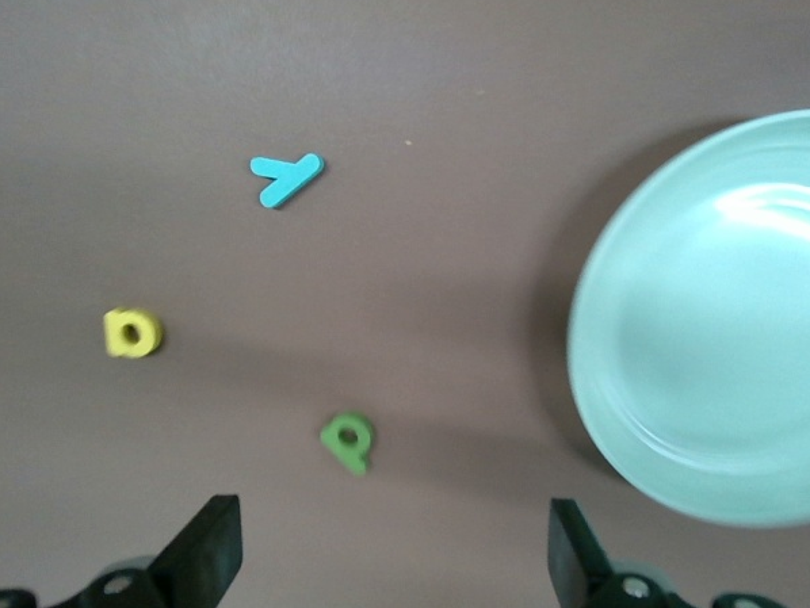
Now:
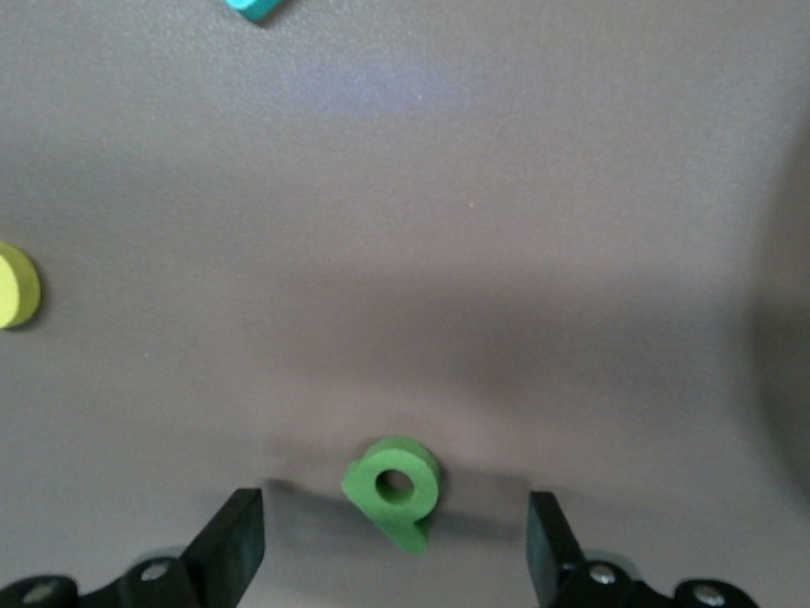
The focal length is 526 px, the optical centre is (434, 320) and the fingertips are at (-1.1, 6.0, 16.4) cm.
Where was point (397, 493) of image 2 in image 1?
[349, 441]
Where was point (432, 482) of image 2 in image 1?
[367, 435]
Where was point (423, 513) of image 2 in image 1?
[363, 452]
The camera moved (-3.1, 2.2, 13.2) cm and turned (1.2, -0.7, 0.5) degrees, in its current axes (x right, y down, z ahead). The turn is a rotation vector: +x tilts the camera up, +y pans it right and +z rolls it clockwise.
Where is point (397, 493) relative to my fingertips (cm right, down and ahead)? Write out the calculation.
In image 1: (349, 441)
Lens distortion: small
With the camera's turn undone = (349, 441) rotated by (-1.2, 0.7, -0.5) degrees = (356, 453)
Parallax in x = 356 - 397 = -41 px
Pixels from centre = 356 - 434 = -78 px
Depth = (focal length * move right - pixels from centre * move ahead) / parallax = (526 * (-3.1) - (-78) * 13.2) / (-41) = (-1630.6 - (-1029.6)) / (-41) = -601 / (-41) = 14.7 cm
Right of the camera = (x - centre x) * depth / focal length = (397 - 434) * 14.7 / 526 = -1.0 cm
Down from the camera = (y - centre y) * depth / focal length = (493 - 320) * 14.7 / 526 = 4.8 cm
From the fingertips = (right, down, depth) - fingertips = (-1.0, 4.8, 14.7) - (-1.1, 6.0, 16.4) = (0.1, -1.2, -1.7) cm
Is that point where the fingertips would close? maybe
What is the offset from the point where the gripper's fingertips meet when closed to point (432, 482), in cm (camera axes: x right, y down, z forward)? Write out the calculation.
In image 1: (367, 435)
Lens distortion: small
With the camera's turn undone = (367, 435) rotated by (-1.2, 0.7, -0.5) degrees = (374, 447)
Parallax in x = 374 - 432 = -58 px
Pixels from centre = 374 - 434 = -60 px
Depth = (focal length * move right - pixels from centre * move ahead) / parallax = (526 * (-3.1) - (-60) * 13.2) / (-58) = (-1630.6 - (-792)) / (-58) = -838.6 / (-58) = 14.5 cm
Right of the camera = (x - centre x) * depth / focal length = (432 - 434) * 14.5 / 526 = -0.1 cm
Down from the camera = (y - centre y) * depth / focal length = (482 - 320) * 14.5 / 526 = 4.5 cm
From the fingertips = (right, down, depth) - fingertips = (-0.1, 4.5, 14.5) - (-1.1, 6.0, 16.4) = (1.0, -1.5, -1.9) cm
Is that point where the fingertips would close? maybe
